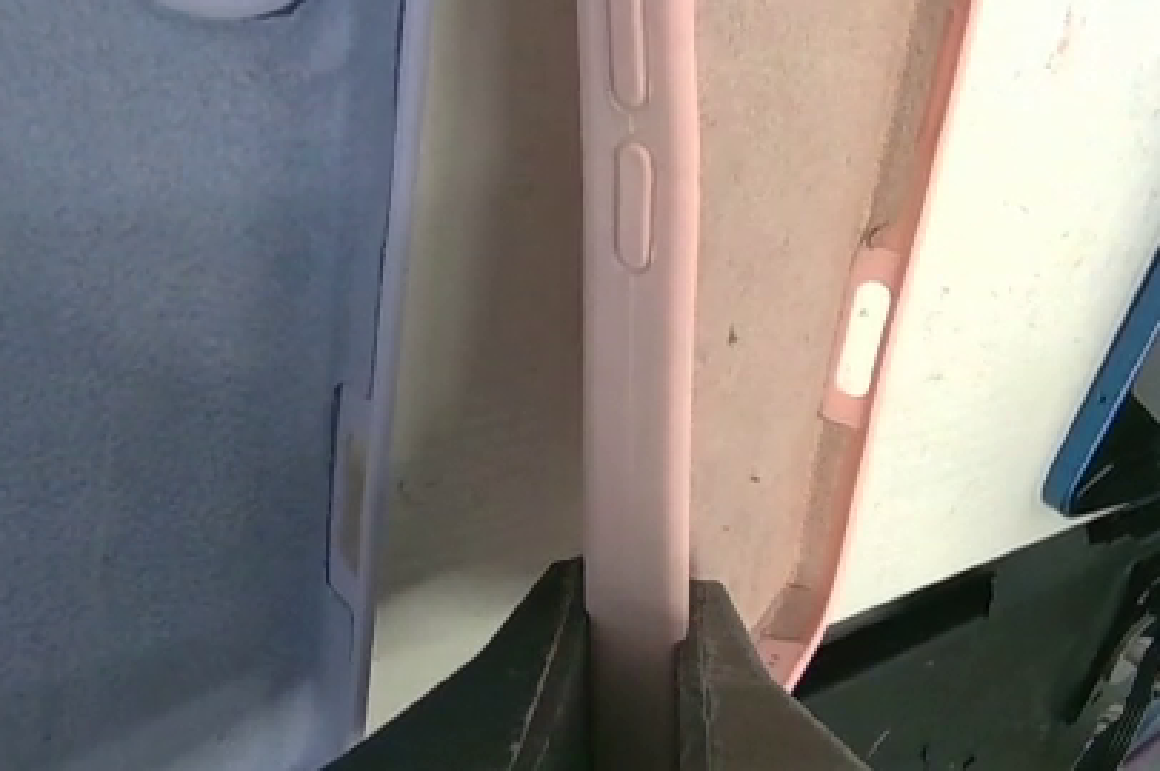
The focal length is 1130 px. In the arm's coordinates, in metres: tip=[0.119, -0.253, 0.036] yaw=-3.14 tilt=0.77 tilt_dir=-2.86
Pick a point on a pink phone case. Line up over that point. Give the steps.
Pink phone case: pixel (764, 44)
Going straight down, the gripper lands at: (545, 518)
Offset right in the picture ~ 0.036 m
Offset up in the picture ~ 0.060 m
Picture right, in the arm's axes = (cos(yaw), sin(yaw)) = (cos(-3.14), sin(-3.14)) = (-1.000, -0.002)
Picture up, in the arm's axes = (-sin(yaw), cos(yaw)) = (0.002, -1.000)
Move = offset right * picture right + offset up * picture up = 0.036 * (-1.000, -0.002) + 0.060 * (0.002, -1.000) = (-0.036, -0.060) m
Goal = tip + move = (0.119, -0.253) + (-0.036, -0.060) = (0.083, -0.313) m
Length of the move = sqrt((-0.036)**2 + (-0.060)**2) = 0.070 m
Lined up before moving (within 0.02 m)? 0.070 >= 0.02, so no
